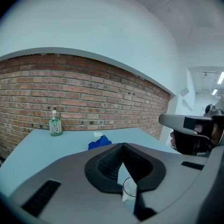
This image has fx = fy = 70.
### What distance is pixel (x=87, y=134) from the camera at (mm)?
Roughly 596mm.

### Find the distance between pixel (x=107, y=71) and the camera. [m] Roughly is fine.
About 0.60m from the camera.

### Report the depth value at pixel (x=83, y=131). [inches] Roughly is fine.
Roughly 25in.

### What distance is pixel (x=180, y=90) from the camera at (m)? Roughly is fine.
Maybe 0.93m.

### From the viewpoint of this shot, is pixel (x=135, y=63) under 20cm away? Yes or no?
no

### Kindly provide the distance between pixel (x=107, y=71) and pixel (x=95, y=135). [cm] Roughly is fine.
I'd say 63cm.

